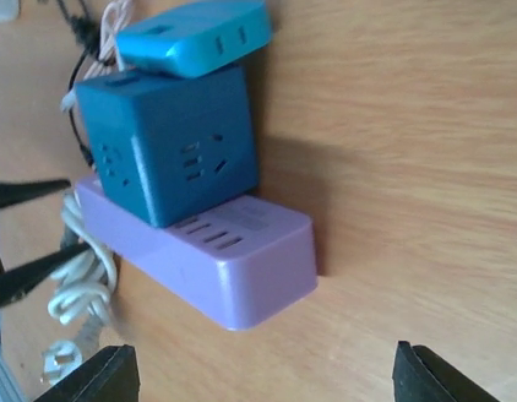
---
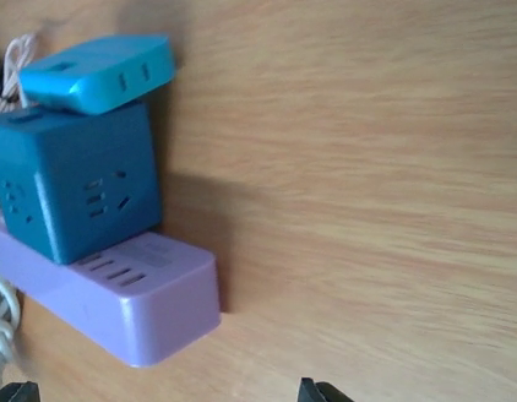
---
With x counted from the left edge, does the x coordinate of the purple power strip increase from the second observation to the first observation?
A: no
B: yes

B

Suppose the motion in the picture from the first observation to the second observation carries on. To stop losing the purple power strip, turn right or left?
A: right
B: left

B

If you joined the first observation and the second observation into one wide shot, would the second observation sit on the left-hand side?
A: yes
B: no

B

